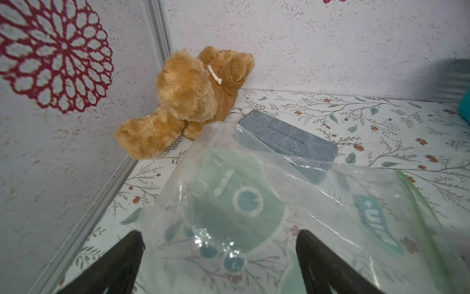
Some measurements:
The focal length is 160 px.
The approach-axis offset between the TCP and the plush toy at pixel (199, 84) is 12.2 centimetres.
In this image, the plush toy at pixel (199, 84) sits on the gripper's left.
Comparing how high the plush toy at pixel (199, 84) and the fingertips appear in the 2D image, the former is higher.
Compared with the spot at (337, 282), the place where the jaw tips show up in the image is higher.
